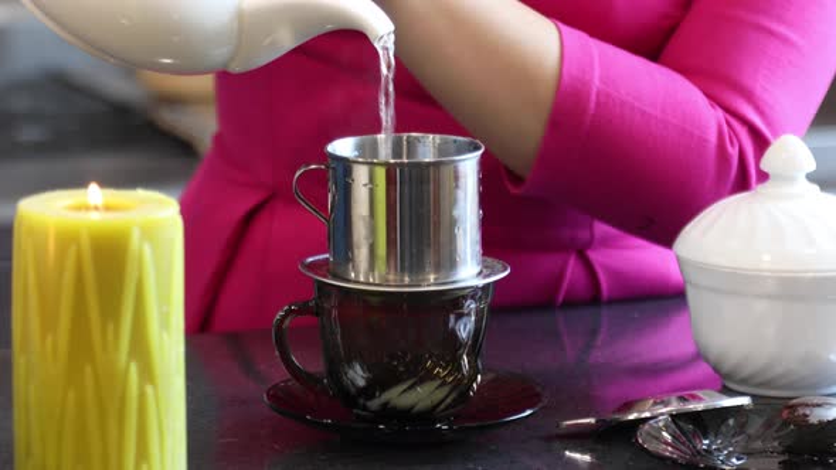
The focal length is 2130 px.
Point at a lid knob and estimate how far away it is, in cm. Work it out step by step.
Location: (788, 166)
Endpoints: (785, 191), (791, 135)
Size in pixels = √((791 − 785)² + (191 − 135)²) = 56 px
True size ≈ 3.0 cm
Distance = focal length × true size / size in pixels = 2130 × 3.0 / 56 = 114.1 cm
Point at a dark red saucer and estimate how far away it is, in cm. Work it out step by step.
Location: (465, 422)
Endpoints: (275, 411), (541, 405)
Size in pixels = √((541 − 275)² + (411 − 405)²) = 266 px
True size ≈ 13.2 cm
Distance = focal length × true size / size in pixels = 2130 × 13.2 / 266 = 105.7 cm
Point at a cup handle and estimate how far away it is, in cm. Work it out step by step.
Location: (286, 350)
Endpoints: (286, 306), (308, 388)
Size in pixels = √((308 − 286)² + (388 − 306)²) = 85 px
True size ≈ 4.2 cm
Distance = focal length × true size / size in pixels = 2130 × 4.2 / 85 = 105.2 cm
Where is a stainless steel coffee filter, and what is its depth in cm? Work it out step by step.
Location: (403, 208)
Endpoints: (294, 188), (479, 221)
Size in pixels = √((479 − 294)² + (221 − 188)²) = 188 px
True size ≈ 9.0 cm
Distance = focal length × true size / size in pixels = 2130 × 9.0 / 188 = 102.0 cm
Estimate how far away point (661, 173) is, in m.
1.257
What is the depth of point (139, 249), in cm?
90.4
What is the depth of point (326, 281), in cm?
102.4
